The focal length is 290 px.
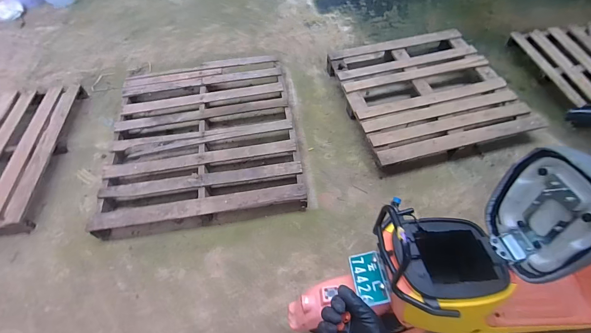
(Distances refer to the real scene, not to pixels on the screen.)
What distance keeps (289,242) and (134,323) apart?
2.480 feet

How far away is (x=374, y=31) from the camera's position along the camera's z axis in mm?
2259

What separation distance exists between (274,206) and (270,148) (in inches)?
13.26

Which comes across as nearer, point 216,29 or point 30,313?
point 30,313

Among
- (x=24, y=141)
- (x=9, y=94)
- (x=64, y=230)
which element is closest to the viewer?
(x=64, y=230)

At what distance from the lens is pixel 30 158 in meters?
1.71

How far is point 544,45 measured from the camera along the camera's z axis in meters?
1.75

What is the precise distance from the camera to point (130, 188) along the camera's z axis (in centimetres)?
153.9

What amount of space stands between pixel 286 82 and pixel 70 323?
176.3cm

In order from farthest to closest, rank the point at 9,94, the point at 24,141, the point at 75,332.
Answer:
the point at 9,94 → the point at 24,141 → the point at 75,332

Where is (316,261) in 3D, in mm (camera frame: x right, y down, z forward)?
(103, 455, 1406)

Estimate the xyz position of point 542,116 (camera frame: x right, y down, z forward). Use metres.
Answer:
(1.328, -0.266, 1.575)

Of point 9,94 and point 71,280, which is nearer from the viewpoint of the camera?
point 71,280

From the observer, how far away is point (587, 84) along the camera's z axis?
1.50m

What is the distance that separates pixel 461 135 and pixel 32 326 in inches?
87.08

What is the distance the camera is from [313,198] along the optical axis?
63.11 inches

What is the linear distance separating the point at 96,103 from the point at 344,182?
1808 millimetres

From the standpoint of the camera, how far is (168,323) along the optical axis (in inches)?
50.27

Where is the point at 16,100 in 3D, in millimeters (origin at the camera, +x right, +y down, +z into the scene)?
(-1844, -434, 1932)

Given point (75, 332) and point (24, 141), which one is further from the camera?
point (24, 141)

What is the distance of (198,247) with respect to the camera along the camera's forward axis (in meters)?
1.45

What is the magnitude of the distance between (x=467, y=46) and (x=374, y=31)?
69.8 centimetres

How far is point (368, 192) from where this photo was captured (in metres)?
1.60
